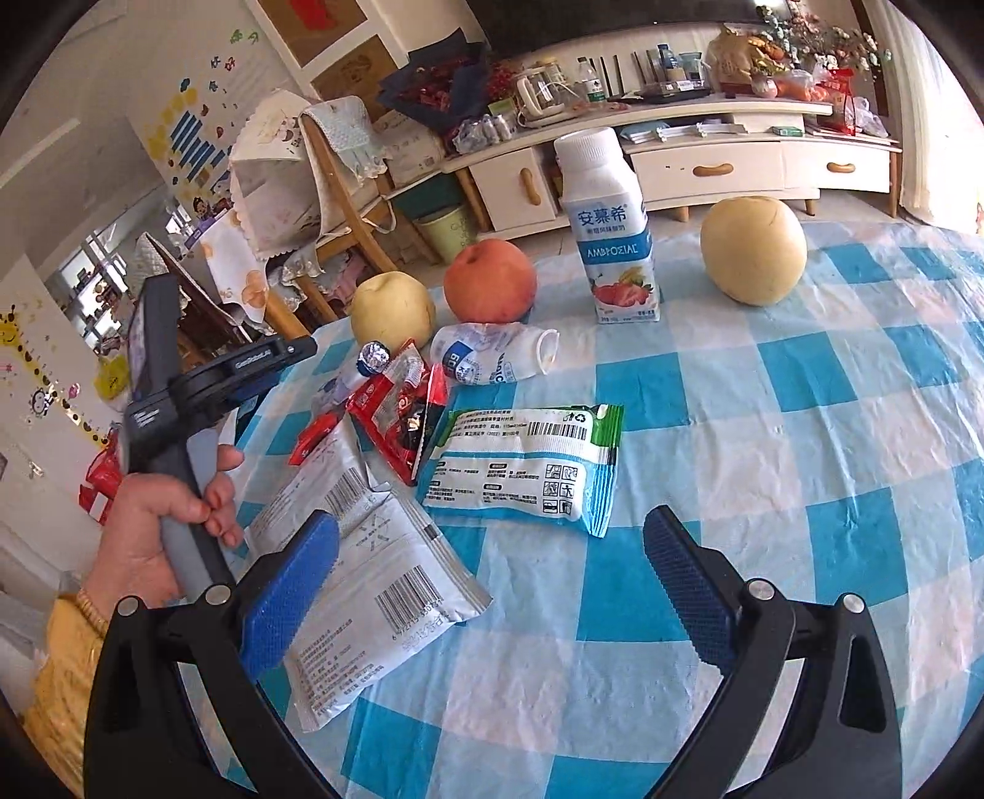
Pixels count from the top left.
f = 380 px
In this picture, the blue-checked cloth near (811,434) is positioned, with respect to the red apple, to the right.
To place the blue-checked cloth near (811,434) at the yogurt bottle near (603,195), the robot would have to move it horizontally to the left in the image.
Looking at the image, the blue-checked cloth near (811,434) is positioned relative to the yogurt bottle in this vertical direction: down.
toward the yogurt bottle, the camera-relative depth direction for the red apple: closer
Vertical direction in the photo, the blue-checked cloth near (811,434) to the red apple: up.
